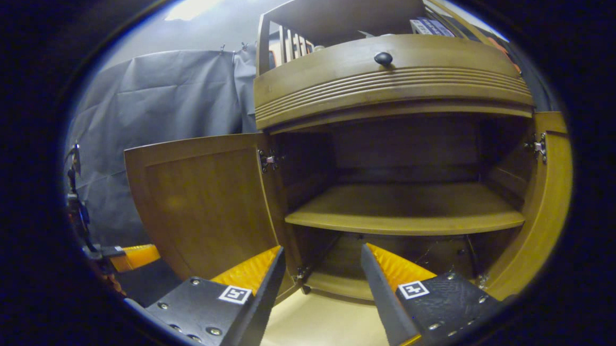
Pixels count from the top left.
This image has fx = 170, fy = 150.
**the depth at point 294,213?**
approximately 46.1 centimetres

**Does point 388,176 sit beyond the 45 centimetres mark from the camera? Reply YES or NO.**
YES

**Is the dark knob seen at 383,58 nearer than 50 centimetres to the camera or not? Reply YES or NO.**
YES

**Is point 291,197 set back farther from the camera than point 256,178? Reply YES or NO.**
YES

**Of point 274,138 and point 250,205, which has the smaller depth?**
point 250,205

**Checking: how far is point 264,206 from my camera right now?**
approximately 40.6 centimetres

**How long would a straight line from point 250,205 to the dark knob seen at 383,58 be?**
approximately 42.8 centimetres

